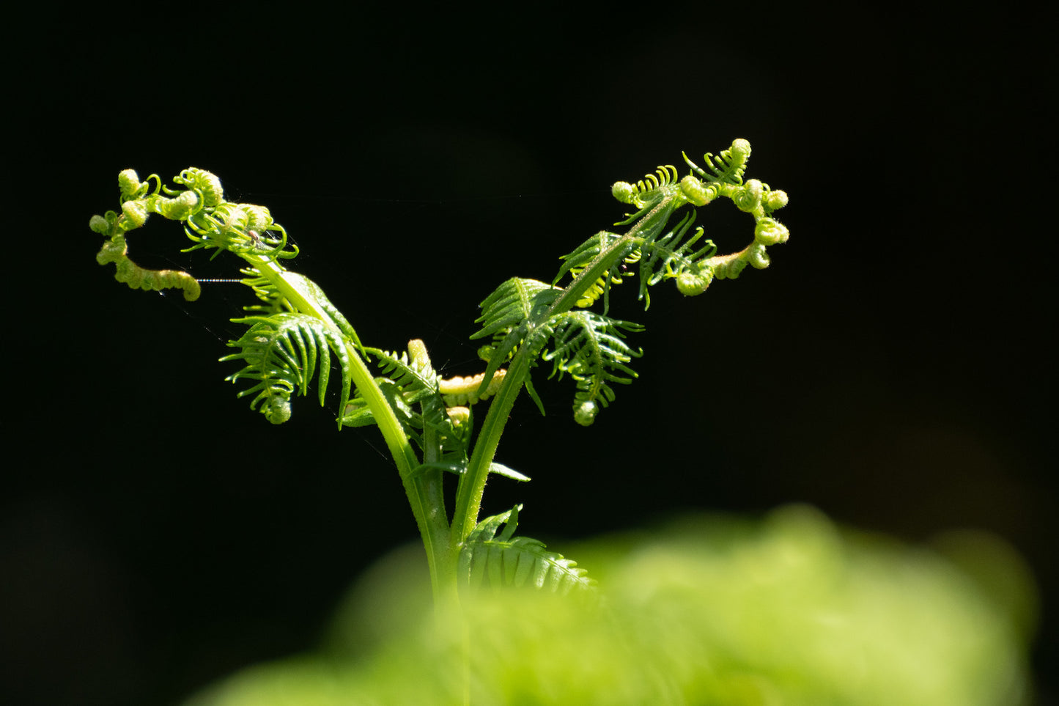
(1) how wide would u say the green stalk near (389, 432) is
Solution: Around 0.004 m.
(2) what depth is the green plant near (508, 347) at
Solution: Around 0.240 m.
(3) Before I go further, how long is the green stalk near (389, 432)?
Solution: Around 0.075 m.
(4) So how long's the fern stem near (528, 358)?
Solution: Around 0.079 m.
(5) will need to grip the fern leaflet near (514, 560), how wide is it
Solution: Around 0.015 m.
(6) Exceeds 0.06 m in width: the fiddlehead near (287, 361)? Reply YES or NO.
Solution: NO.
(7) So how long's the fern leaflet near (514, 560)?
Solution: Around 0.025 m.
